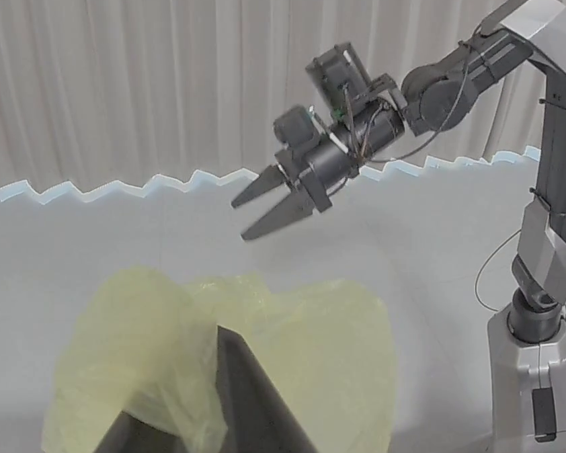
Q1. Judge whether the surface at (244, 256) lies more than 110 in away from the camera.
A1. No.

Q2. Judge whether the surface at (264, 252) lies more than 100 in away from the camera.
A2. No.

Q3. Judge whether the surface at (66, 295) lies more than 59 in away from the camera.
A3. No.

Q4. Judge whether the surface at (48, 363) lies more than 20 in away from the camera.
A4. Yes.

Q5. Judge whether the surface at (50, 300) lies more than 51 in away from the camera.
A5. No.

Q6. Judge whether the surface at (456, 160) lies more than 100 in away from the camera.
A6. No.

